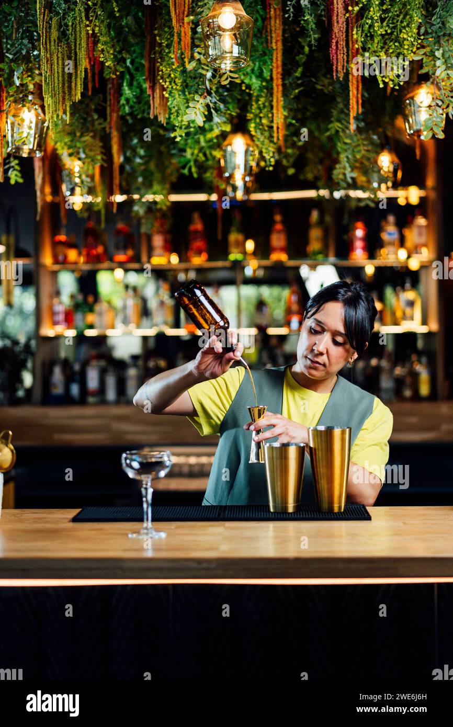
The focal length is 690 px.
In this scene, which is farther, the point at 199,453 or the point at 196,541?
the point at 199,453

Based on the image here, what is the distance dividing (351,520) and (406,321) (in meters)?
2.64

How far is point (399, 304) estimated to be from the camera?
4.07 m

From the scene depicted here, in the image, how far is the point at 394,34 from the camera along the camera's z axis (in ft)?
6.63

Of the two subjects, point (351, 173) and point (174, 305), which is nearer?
point (351, 173)

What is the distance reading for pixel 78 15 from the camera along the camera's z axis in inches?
78.5

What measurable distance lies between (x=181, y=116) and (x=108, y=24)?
1.13ft

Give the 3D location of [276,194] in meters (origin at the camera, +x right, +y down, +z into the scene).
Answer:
(0.30, -1.00, 4.10)

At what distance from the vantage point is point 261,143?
262 centimetres

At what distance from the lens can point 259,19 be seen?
220 cm

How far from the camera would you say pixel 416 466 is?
3.80 m

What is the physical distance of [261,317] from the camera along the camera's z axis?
163 inches

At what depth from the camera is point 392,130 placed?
9.09 ft

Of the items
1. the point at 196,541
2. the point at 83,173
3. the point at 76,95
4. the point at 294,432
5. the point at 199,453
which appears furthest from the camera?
the point at 199,453

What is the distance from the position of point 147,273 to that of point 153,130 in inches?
49.9

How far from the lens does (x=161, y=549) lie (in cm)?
129

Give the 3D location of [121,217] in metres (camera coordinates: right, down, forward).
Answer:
(-0.64, -0.89, 4.23)

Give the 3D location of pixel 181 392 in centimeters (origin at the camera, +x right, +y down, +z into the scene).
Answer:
(-12, 8, 188)

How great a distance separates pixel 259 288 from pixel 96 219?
1.09 metres

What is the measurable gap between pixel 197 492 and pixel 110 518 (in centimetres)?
220

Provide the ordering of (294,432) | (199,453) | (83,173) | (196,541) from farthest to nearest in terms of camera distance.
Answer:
1. (199,453)
2. (83,173)
3. (294,432)
4. (196,541)

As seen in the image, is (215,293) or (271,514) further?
(215,293)

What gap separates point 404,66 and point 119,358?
265 cm
